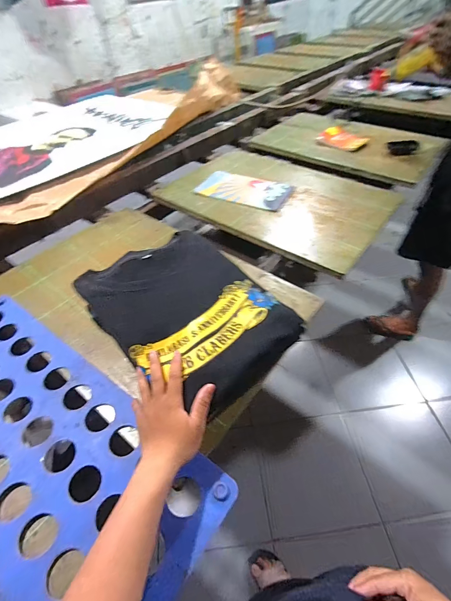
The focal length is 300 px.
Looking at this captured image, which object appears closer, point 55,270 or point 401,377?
point 55,270

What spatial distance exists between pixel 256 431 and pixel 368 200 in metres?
1.10

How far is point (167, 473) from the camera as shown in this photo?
32.1cm

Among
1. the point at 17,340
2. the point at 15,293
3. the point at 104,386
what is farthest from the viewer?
the point at 15,293

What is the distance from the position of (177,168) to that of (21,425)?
0.91 m

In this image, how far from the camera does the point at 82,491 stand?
1.186ft

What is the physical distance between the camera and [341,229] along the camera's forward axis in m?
0.72

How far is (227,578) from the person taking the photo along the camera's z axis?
94.4 centimetres

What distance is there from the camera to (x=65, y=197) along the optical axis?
2.574 ft

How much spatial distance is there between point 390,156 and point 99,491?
118.0 cm

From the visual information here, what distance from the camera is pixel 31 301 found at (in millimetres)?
593

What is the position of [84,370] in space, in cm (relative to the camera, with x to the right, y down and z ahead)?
(-22.5, 11.2, 47.7)

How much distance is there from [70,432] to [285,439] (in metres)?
1.14

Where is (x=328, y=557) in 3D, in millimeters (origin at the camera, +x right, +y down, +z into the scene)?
(400, 1005, 1165)

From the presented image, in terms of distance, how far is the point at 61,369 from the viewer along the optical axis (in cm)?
48.1

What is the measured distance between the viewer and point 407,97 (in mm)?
1390

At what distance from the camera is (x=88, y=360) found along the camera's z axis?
1.602 ft

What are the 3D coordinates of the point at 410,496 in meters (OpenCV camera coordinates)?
(0.686, 0.727, 1.105)

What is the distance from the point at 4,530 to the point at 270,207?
76.8 centimetres

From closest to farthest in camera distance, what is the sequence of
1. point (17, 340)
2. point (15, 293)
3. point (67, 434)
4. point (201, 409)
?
point (201, 409) → point (67, 434) → point (17, 340) → point (15, 293)

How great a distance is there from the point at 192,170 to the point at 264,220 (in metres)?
0.41

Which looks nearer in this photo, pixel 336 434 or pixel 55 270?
pixel 55 270

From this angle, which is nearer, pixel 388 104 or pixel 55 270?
pixel 55 270
